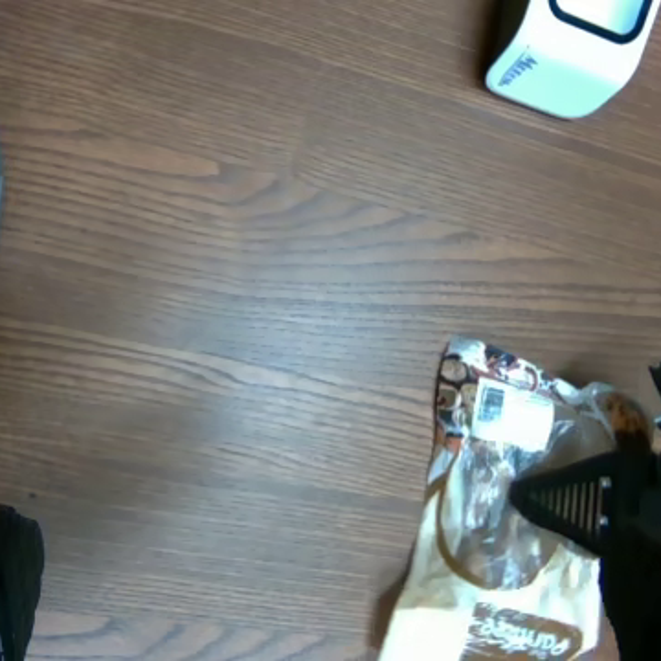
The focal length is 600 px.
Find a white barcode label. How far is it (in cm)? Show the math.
Position in the image: (516, 412)
Endpoints: (476, 407), (551, 425)
Span in the image = √((551 - 476)² + (425 - 407)²) = 77 px
Real span ≈ 5.5 cm
Depth = focal length · real span / span in the image = 600 · 5.5 / 77 = 42.9 cm
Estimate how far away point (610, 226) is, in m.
0.455
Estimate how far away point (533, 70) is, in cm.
40.2
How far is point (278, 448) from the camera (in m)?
0.379
